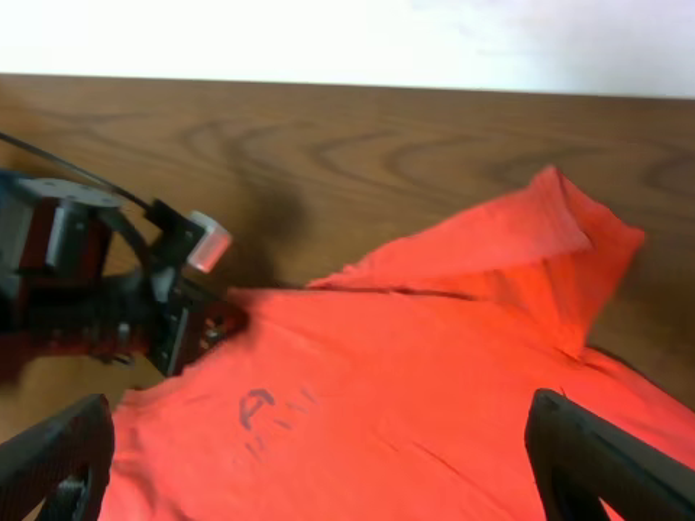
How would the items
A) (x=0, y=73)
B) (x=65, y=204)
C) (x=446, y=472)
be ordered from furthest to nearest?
(x=0, y=73) > (x=446, y=472) > (x=65, y=204)

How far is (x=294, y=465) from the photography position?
405mm

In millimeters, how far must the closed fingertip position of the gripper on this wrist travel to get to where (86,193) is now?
296

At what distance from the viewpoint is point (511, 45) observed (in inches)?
18.30

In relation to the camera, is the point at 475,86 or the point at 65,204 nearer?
the point at 65,204

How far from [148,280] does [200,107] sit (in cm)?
35.2

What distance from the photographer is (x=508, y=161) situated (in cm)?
48.2

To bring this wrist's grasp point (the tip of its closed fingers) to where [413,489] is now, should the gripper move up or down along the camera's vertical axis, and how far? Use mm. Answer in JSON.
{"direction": "down", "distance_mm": 148}

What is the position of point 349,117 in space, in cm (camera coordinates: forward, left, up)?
(55.8, -0.2, 16.9)

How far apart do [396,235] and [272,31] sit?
28.2cm

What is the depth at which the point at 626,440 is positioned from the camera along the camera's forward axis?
0.243 ft

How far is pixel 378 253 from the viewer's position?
0.473 m

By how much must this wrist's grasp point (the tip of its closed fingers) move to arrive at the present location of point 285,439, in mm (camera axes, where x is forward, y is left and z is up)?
(322, 49, -125)

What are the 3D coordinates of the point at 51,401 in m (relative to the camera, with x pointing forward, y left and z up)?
(0.491, 0.324, -0.155)

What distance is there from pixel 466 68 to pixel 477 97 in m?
0.035

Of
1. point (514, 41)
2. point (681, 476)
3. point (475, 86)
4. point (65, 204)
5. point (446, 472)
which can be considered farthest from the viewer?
point (475, 86)

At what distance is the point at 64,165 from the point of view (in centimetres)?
64.5

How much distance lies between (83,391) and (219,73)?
440 mm

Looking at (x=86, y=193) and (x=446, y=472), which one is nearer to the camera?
(x=86, y=193)

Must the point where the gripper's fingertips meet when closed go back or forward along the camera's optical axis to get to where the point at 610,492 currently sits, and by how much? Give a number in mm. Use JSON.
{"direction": "back", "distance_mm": 22}

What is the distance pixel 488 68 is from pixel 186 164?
0.377 meters

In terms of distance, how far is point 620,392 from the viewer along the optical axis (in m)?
0.374

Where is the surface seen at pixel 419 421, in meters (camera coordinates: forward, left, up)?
(0.398, -0.059, -0.135)

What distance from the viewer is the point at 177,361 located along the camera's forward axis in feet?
1.219

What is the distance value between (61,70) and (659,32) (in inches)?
32.56

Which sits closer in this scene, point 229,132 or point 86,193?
point 86,193

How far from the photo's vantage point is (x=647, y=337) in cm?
38.5
